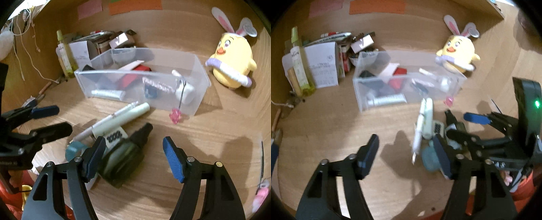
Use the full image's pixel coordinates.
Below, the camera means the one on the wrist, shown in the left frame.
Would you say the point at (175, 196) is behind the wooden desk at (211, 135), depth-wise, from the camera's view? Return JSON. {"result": false}
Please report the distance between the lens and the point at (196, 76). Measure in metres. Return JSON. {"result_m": 0.192}
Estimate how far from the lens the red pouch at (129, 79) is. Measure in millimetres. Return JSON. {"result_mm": 166}
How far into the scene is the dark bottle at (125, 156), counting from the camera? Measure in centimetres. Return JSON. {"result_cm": 10.4}
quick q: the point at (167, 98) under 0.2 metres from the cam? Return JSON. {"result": true}
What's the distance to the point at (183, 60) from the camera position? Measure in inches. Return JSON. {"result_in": 9.2}
